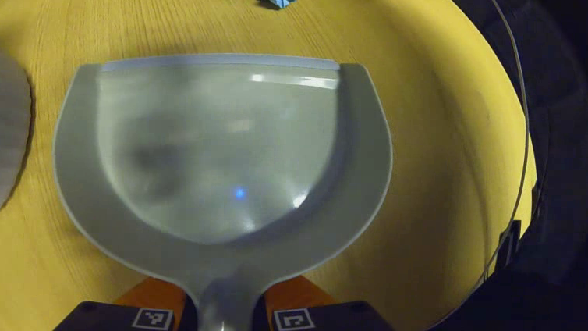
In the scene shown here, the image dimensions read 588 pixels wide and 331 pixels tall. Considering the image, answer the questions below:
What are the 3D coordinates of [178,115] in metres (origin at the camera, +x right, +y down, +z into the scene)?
(-0.067, -0.034, 0.134)

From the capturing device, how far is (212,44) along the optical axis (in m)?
0.16

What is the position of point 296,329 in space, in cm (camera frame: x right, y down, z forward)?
(0.6, 6.1, 6.6)

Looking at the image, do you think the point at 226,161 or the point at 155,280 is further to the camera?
the point at 226,161

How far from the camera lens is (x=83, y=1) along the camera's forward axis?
127 mm

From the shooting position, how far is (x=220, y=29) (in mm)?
167

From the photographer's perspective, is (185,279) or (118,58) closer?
(185,279)

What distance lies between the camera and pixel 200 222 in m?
0.13

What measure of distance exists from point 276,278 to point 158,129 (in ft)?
0.38

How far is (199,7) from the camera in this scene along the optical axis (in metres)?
0.16

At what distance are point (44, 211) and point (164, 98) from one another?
0.14 meters

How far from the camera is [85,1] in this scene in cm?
12.8

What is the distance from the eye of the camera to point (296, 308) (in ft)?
0.28

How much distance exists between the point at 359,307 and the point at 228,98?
140 millimetres

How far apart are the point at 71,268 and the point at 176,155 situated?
0.14 m

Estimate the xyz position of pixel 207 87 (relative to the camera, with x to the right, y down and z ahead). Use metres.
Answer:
(-0.050, -0.054, 0.136)

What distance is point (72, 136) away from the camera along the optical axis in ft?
0.32

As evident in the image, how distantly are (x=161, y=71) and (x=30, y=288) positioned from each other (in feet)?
0.81

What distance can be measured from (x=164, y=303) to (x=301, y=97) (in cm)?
14.9

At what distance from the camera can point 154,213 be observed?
0.412 feet

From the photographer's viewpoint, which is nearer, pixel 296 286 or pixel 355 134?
pixel 296 286
